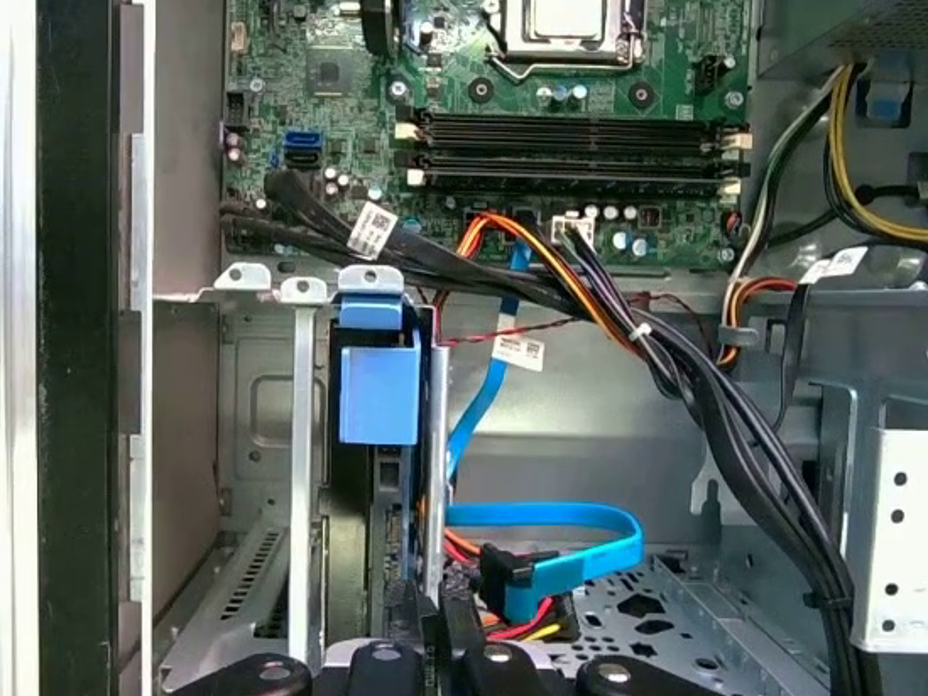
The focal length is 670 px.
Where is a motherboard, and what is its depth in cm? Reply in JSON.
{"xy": [548, 78], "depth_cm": 30.9}
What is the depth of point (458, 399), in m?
0.331
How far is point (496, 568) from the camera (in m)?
0.168
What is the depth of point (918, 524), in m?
0.175
